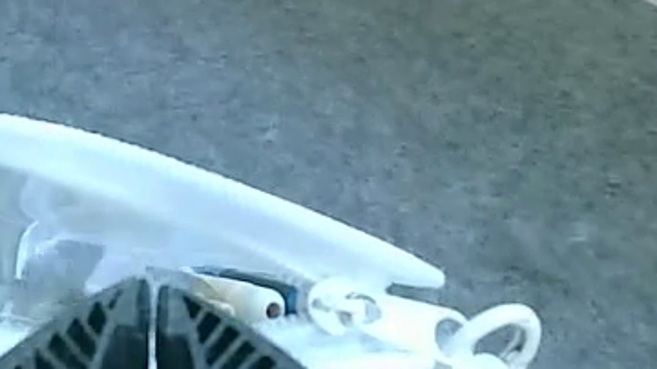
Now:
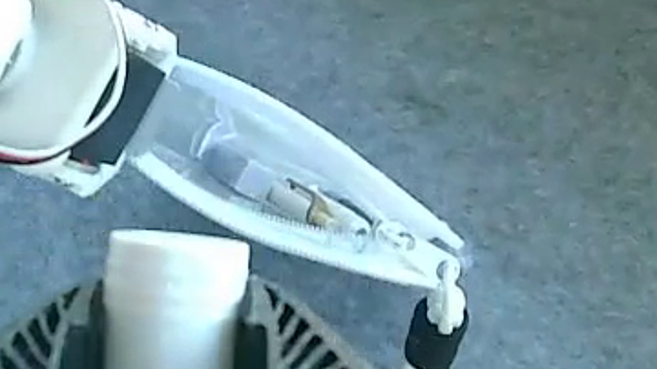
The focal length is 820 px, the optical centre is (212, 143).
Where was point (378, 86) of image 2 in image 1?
[464, 248]
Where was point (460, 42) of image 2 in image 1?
[576, 182]
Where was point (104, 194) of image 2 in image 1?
out of view
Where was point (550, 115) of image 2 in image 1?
out of view
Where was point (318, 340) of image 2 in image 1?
on the gripper
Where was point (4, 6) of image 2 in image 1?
out of view
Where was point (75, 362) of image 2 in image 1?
on the gripper
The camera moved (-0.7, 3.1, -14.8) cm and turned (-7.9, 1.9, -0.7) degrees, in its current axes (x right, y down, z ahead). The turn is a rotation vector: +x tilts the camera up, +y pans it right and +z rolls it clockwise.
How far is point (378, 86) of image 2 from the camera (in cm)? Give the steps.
In image 1: (464, 248)
Lens distortion: small
Without the rotation = (464, 248) rotated by (7.9, -1.9, 0.7) degrees = (432, 137)
Shift in x = 432 − 378 = 54 px
Pixels from centre = 432 − 212 = 220 px
Depth = (focal length × move right − pixels from centre × move ahead) ÷ shift = (820 × (-0.7) − 220 × (-14.8)) ÷ 54 = (-574 − (-3256)) ÷ 54 = 2682 ÷ 54 = 49.7 cm
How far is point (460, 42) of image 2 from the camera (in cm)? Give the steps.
In image 1: (576, 182)
Lens distortion: small
Without the rotation = (576, 182) rotated by (7.9, -1.9, 0.7) degrees = (545, 73)
Shift in x = 545 − 460 = 85 px
Pixels from centre = 545 − 212 = 333 px
Depth = (focal length × move right − pixels from centre × move ahead) ÷ shift = (820 × (-0.7) − 333 × (-14.8)) ÷ 85 = (-574 − (-4928.4)) ÷ 85 = 4354.4 ÷ 85 = 51.2 cm
